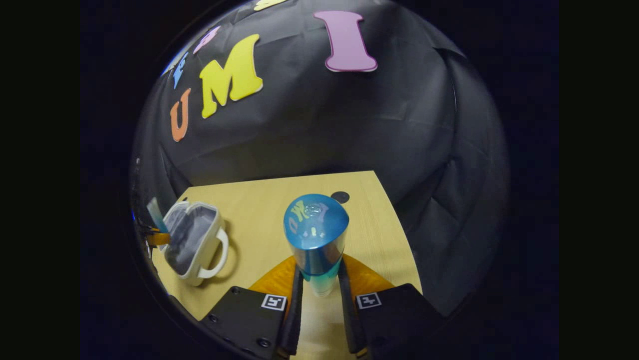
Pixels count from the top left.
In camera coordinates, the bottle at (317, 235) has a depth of 7.6 centimetres.
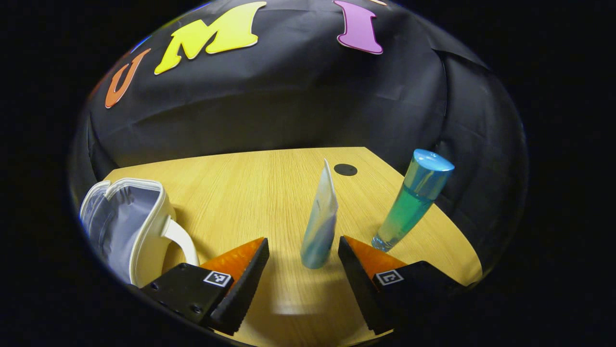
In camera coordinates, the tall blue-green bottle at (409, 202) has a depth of 11.1 centimetres.
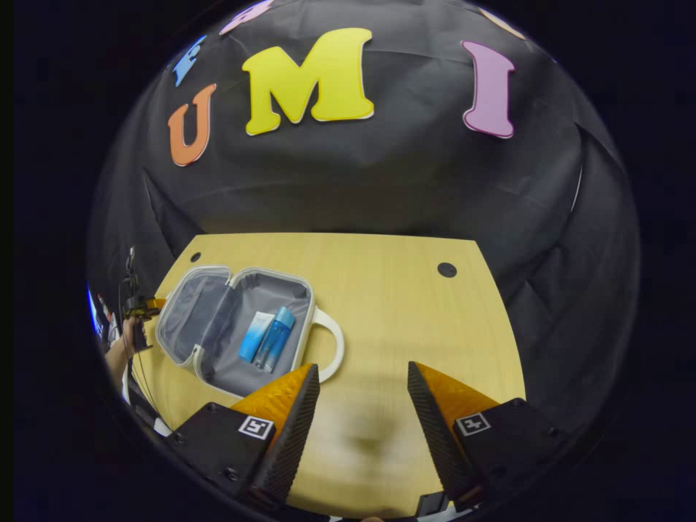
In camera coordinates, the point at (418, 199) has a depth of 63.2 centimetres.
